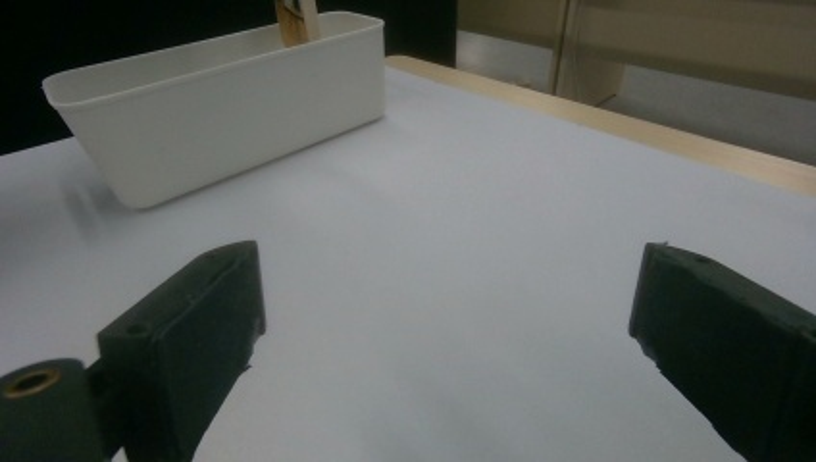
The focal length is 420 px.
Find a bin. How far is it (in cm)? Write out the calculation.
Location: (220, 106)
Edges: (82, 147), (384, 47)
Apparent span = √((384 - 82)² + (147 - 47)²) = 318 px
Actual span ≈ 26.2 cm
Depth = focal length · actual span / apparent span = 420 · 26.2 / 318 = 34.6 cm
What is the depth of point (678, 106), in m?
2.02
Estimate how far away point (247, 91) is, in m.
0.34
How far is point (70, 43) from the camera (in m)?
0.64
